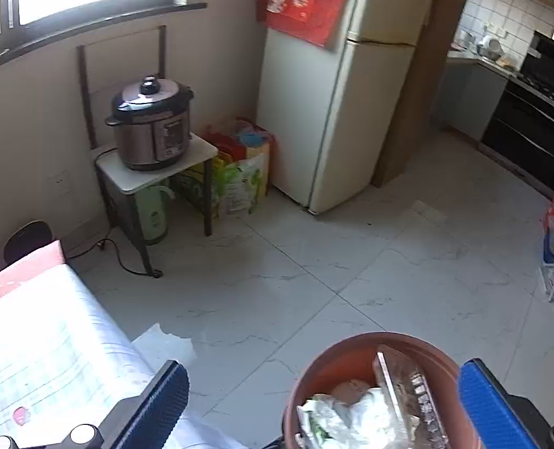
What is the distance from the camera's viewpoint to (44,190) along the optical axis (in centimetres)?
113.2

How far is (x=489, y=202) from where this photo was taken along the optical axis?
2013 mm

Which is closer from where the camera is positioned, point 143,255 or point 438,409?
point 438,409

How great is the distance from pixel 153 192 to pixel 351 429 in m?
1.19

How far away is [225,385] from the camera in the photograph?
1011 mm

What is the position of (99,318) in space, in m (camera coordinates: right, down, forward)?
(-0.222, 0.106, 0.364)

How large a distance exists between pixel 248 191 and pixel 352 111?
1.894 feet

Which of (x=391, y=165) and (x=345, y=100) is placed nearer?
(x=345, y=100)

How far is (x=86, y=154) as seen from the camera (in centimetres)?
121.4

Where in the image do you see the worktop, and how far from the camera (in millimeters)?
(50, 358), 313 millimeters

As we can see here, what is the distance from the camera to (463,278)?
145.2 cm

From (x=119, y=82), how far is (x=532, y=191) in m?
3.02

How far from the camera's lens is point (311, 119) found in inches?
54.12

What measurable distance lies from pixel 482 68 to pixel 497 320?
216.6cm

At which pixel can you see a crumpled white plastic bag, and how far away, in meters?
(363, 445), 0.294 meters

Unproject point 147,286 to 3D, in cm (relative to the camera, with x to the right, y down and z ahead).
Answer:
(-52.4, 23.0, 127.2)

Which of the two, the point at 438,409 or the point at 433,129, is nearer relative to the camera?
the point at 438,409

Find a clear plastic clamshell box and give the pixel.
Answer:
(415, 413)

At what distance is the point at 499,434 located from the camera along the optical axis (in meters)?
0.06

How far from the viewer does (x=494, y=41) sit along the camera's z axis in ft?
7.65
